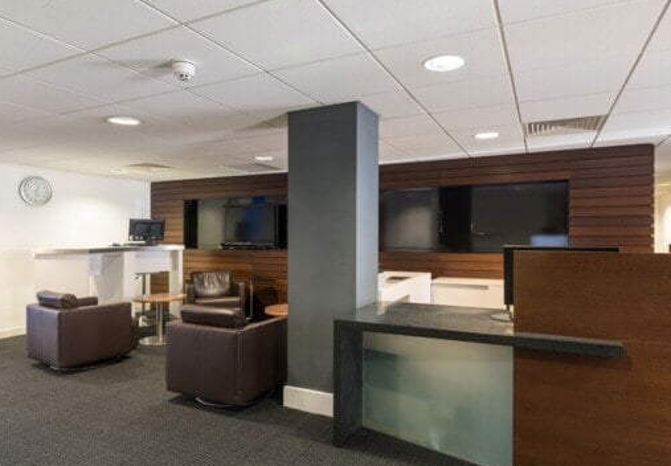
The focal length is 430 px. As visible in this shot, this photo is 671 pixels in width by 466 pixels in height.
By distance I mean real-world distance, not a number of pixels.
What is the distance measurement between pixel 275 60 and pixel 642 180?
4.55 meters

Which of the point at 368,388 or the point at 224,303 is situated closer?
the point at 368,388

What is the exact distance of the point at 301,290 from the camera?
11.8 ft

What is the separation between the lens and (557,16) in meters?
2.11

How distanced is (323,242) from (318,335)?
2.47 ft

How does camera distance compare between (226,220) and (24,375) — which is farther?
(226,220)

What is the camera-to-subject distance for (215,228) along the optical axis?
26.0 ft

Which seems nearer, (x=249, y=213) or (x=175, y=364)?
(x=175, y=364)

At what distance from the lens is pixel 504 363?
8.67 feet

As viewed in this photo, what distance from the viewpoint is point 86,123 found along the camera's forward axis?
13.6 ft

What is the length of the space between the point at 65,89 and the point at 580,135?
4.73 m

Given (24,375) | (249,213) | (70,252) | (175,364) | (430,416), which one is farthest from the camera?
(249,213)

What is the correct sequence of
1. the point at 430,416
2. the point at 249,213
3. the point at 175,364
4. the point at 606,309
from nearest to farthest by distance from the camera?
the point at 606,309 < the point at 430,416 < the point at 175,364 < the point at 249,213

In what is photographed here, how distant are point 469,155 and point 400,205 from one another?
46.9 inches

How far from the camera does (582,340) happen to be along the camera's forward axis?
7.70 feet

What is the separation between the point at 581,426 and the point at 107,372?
14.5ft

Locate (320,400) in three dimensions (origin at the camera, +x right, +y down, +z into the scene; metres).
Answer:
(-0.12, 1.36, 3.46)

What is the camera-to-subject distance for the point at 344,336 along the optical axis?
3.01 metres

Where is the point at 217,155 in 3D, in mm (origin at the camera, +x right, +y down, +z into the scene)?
(-1507, -980, 5688)

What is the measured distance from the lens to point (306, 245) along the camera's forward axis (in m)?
3.59

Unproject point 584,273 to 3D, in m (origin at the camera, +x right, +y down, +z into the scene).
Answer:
(1.40, 0.23, 2.40)

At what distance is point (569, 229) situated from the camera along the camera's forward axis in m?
5.27

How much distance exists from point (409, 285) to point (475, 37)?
3395 millimetres
